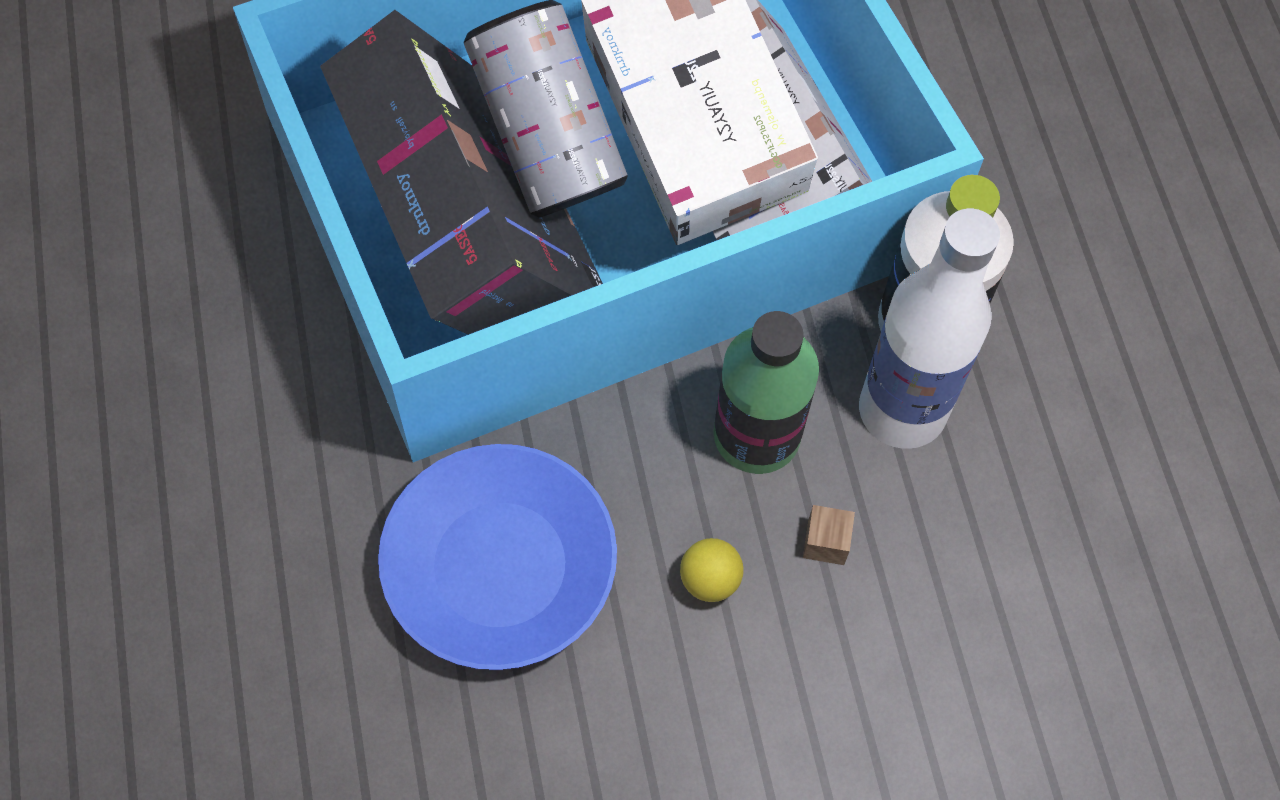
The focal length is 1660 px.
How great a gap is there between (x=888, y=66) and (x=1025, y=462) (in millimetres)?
279

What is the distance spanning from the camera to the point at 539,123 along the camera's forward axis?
1.014 metres

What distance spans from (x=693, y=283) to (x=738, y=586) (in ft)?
0.628

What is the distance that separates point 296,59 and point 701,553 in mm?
446

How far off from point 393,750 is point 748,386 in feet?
1.015

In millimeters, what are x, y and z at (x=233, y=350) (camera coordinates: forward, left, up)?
(1123, 275, 33)

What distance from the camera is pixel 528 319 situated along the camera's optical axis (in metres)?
1.002

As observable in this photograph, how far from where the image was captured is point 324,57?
115.9cm

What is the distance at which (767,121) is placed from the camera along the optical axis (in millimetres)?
1020

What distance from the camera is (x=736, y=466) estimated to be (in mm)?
1092

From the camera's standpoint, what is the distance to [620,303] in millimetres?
1017

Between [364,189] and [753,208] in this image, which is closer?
[753,208]

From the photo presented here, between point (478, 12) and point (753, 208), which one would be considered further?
point (478, 12)

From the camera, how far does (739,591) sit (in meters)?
1.059

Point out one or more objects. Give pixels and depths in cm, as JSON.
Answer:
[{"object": "box", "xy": [450, 181], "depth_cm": 100.3}, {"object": "block", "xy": [828, 535], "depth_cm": 104.7}]

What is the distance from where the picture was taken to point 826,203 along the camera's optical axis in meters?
1.040

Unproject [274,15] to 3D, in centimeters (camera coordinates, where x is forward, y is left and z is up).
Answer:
(110.0, 24.2, 25.5)
